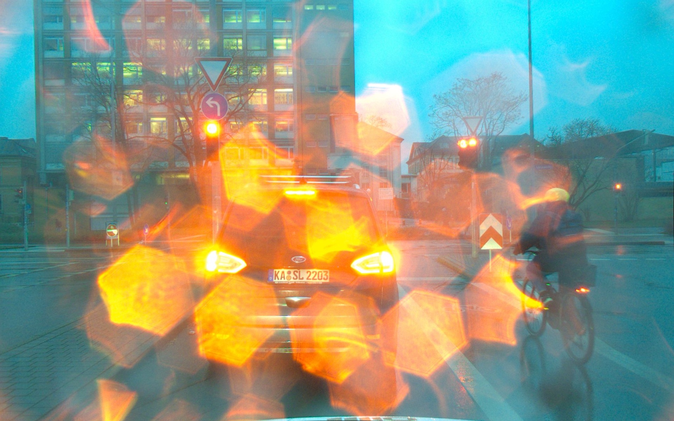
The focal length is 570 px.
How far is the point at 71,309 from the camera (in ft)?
89.2

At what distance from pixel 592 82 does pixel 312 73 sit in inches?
235

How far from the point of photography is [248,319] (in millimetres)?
4616

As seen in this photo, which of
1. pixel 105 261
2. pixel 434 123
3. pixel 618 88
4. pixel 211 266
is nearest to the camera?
pixel 211 266

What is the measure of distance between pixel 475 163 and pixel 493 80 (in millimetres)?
3732

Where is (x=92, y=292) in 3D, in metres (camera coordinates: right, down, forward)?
(-12.22, 4.00, 27.76)

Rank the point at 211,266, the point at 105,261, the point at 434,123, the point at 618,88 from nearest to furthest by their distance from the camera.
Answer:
the point at 211,266 < the point at 618,88 < the point at 434,123 < the point at 105,261

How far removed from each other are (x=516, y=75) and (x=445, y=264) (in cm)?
574

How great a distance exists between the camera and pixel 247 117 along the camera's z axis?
501 inches

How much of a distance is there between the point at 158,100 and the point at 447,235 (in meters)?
6.93

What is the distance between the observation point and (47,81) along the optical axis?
7658 cm

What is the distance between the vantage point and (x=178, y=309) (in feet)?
25.7

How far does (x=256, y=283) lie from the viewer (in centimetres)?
472

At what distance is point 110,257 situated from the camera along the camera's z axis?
28.2m

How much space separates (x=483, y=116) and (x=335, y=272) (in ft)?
38.9

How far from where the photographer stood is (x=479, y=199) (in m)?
12.5

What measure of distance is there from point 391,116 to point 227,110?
514 cm

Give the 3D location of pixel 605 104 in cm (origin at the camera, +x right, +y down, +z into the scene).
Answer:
(544, -202, 1171)

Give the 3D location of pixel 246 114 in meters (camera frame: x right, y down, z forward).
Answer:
(-2.14, -1.97, 12.69)

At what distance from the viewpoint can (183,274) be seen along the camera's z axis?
12.2 meters

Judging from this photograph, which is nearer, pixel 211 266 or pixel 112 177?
pixel 211 266

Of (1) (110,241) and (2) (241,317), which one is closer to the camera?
(2) (241,317)

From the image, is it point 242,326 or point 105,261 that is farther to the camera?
point 105,261
